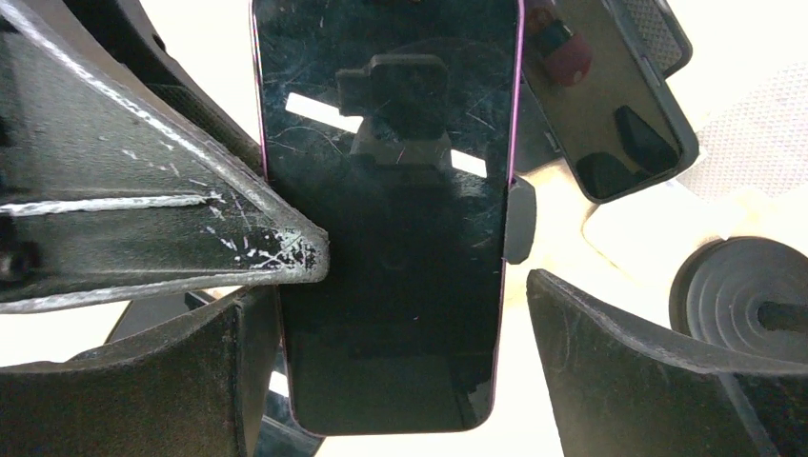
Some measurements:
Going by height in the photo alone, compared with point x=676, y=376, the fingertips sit higher.
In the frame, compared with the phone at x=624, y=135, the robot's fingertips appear lower.
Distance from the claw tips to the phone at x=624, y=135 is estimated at 16.1 cm.
